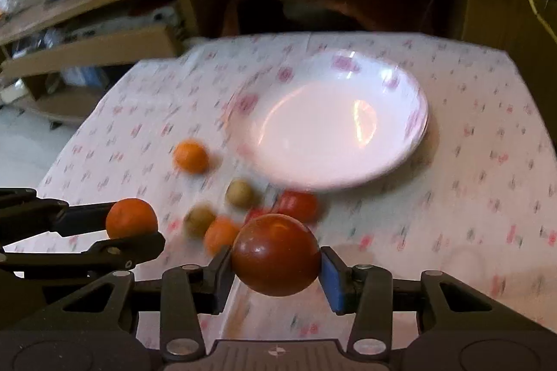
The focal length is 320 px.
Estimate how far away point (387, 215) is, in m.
0.232
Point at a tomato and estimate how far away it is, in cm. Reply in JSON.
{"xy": [276, 255], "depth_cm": 12.2}
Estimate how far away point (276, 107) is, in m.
0.320
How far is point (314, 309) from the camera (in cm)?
19.9
